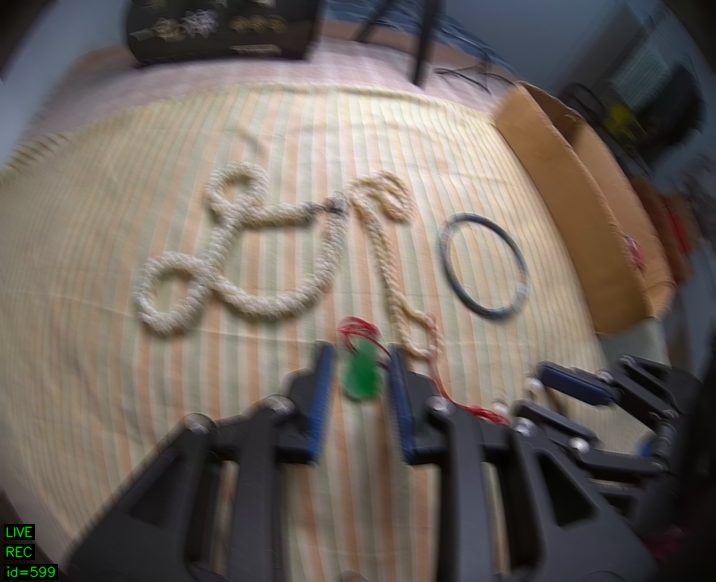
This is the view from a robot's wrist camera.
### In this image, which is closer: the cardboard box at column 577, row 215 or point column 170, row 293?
point column 170, row 293

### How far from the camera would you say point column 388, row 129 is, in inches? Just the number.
7.5

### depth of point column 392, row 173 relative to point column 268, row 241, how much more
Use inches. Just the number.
1.3

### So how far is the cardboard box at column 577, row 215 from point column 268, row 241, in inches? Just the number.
9.3

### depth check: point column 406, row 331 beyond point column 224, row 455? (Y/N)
Y

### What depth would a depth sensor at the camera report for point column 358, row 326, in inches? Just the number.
5.1

